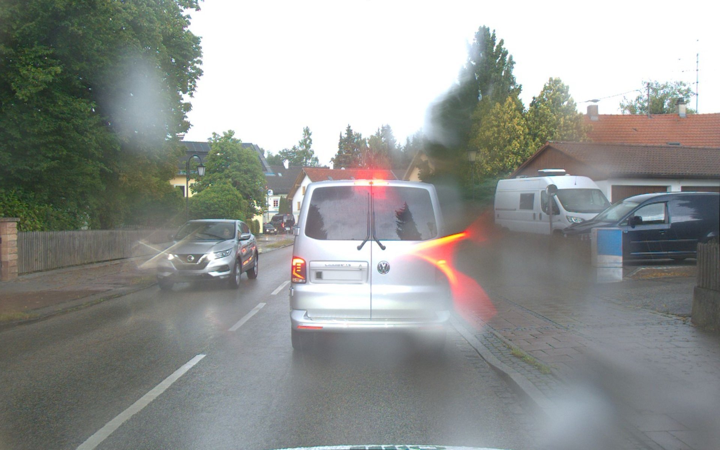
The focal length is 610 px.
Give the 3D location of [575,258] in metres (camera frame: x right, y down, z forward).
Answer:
(4.95, 0.84, 14.33)

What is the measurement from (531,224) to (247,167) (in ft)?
120

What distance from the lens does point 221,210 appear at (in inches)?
1767

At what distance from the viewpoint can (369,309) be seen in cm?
653

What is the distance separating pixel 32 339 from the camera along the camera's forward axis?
26.2 ft

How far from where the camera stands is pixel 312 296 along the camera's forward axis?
6.56m

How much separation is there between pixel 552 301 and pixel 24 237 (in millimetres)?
12638

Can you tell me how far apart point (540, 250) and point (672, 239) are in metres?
3.26

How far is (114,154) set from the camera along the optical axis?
2072 centimetres

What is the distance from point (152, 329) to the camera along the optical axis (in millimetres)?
8687

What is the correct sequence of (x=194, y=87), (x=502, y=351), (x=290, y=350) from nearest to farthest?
(x=290, y=350)
(x=502, y=351)
(x=194, y=87)

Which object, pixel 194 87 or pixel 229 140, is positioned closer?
pixel 194 87

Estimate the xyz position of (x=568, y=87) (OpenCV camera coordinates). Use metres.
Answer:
(9.64, -6.06, 28.87)

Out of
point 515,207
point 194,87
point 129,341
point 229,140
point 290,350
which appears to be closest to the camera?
point 290,350

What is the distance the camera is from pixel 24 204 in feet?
50.6

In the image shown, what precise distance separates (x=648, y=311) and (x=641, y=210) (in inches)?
295

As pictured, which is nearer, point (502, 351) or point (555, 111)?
point (502, 351)

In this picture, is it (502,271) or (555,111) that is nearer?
(502,271)

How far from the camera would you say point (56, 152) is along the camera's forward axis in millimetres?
15442

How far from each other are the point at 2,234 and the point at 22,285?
4.18ft

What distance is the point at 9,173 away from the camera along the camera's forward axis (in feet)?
47.9

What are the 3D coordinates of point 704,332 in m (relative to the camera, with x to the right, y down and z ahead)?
(4.32, 1.35, 7.73)

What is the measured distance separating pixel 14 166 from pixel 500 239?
49.6ft
